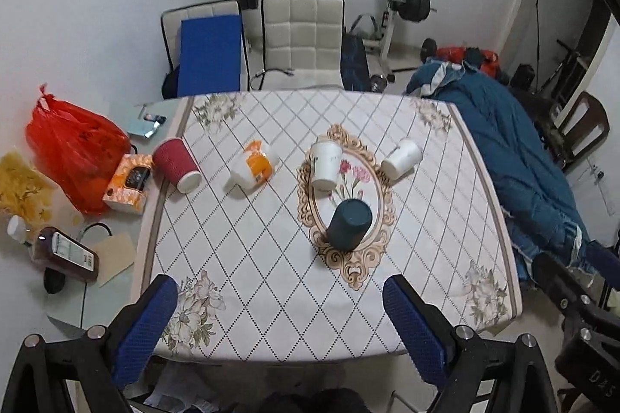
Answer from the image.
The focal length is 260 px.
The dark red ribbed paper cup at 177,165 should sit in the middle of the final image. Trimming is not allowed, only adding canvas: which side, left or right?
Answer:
Left.
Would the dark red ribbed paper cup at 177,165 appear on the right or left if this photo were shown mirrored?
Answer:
Right.
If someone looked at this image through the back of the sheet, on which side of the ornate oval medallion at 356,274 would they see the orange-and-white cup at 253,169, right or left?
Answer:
Right.
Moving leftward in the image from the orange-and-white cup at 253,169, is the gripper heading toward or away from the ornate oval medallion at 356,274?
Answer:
Away from.
